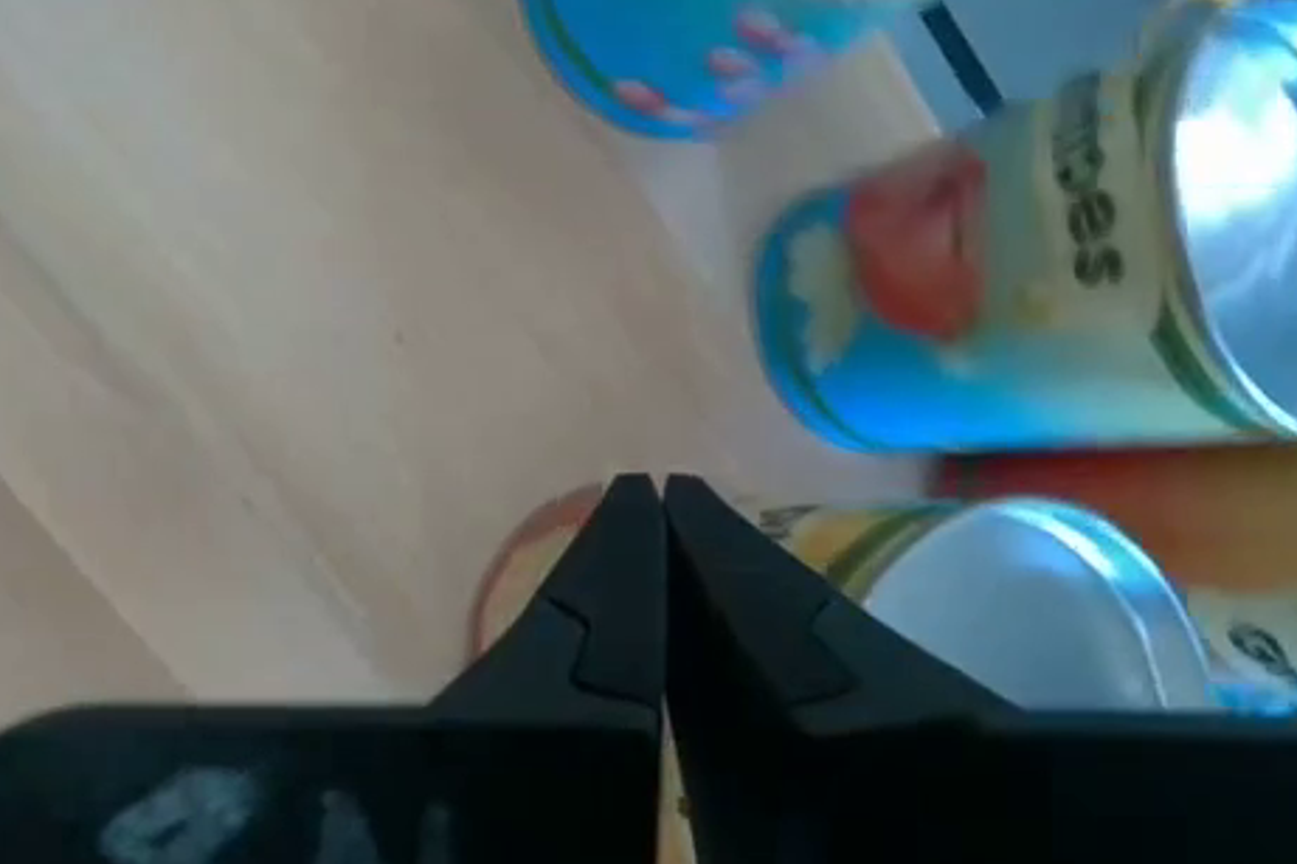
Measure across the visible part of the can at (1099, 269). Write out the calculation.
Actual span ≈ 6.2 cm
Endpoints: (1098, 73), (1101, 441)
Apparent span = √((1101 − 1098)² + (441 − 73)²) = 368 px
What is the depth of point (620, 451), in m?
0.20
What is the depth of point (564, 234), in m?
0.20
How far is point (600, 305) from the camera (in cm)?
19.9
